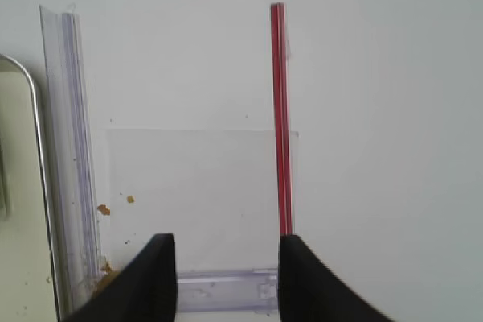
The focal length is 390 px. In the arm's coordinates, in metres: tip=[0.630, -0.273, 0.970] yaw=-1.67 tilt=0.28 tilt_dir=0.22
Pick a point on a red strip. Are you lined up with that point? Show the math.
Red strip: pixel (278, 26)
Going straight down, the gripper lands at: (247, 169)
Gap right in the picture: about 0.023 m
Gap up in the picture: about 0.113 m
Picture right, in the arm's axes = (cos(yaw), sin(yaw)) = (cos(-1.67), sin(-1.67)) = (-0.099, -0.995)
Picture up, in the arm's axes = (-sin(yaw), cos(yaw)) = (0.995, -0.099)
Move = gap right * picture right + gap up * picture up = 0.023 * (-0.099, -0.995) + 0.113 * (0.995, -0.099) = (0.110, -0.034) m
Goal = tip + move = (0.630, -0.273) + (0.110, -0.034) = (0.740, -0.307) m
Length of the move = sqrt(0.110^2 + (-0.034)^2) = 0.115 m
Lined up (within 0.02 m)? 0.115 >= 0.02, so no
